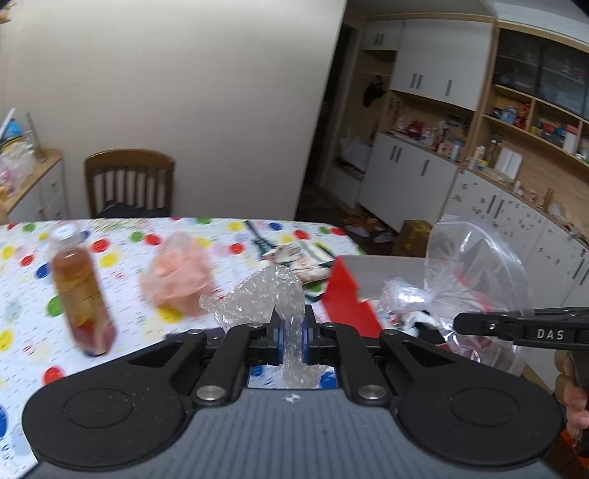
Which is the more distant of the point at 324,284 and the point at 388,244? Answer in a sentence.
The more distant is the point at 388,244.
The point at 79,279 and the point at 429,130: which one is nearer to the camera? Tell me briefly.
The point at 79,279.
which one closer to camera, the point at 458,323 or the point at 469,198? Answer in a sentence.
That would be the point at 458,323.
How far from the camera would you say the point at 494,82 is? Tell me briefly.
Somewhere near 1.35 meters.
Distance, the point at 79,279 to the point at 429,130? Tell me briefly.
Around 2.74 meters, point to point.
